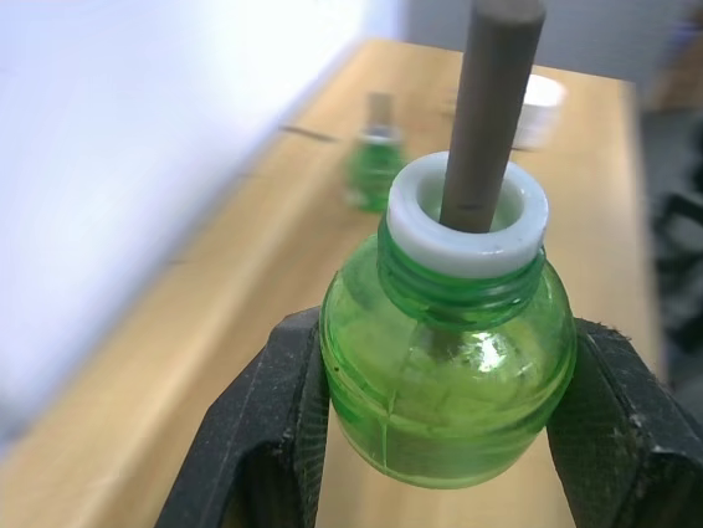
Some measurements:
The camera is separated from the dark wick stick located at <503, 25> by 5.2 centimetres.
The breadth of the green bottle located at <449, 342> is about 3.9 centimetres.
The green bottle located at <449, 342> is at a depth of 6.7 centimetres.
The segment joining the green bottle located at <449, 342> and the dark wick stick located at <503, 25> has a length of 3.8 centimetres.
